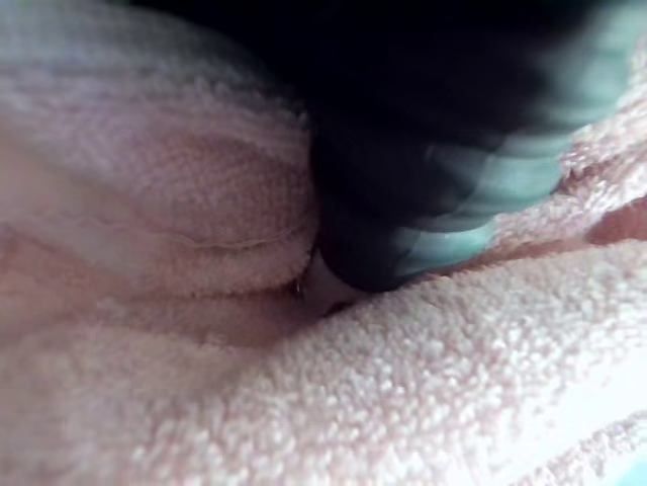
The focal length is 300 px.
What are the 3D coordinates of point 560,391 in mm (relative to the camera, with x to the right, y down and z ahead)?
(47, 28, 62)

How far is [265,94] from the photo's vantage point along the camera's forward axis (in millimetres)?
70

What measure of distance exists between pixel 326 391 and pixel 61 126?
0.297 feet

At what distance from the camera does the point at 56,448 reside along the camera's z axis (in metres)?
0.067

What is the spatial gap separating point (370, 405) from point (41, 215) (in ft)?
0.315

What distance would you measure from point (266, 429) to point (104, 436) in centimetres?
3.9

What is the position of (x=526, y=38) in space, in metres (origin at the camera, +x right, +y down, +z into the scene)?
(0.027, -0.030, 0.042)

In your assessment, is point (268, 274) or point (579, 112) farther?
point (268, 274)

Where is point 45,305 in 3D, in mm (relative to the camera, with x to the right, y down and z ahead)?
(-76, 14, 81)

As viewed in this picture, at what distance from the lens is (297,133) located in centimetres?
7.2

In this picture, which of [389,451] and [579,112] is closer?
[579,112]

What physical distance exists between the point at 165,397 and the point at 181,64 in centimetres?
7.7

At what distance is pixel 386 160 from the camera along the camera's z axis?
0.061 m

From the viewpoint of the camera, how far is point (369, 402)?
68 mm

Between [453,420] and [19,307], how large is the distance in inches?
4.34

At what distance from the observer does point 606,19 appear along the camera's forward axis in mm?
41

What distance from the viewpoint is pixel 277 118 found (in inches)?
2.81

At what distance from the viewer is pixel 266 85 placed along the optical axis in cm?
7.0

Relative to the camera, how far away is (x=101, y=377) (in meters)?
0.076

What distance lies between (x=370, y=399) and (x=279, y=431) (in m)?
0.023
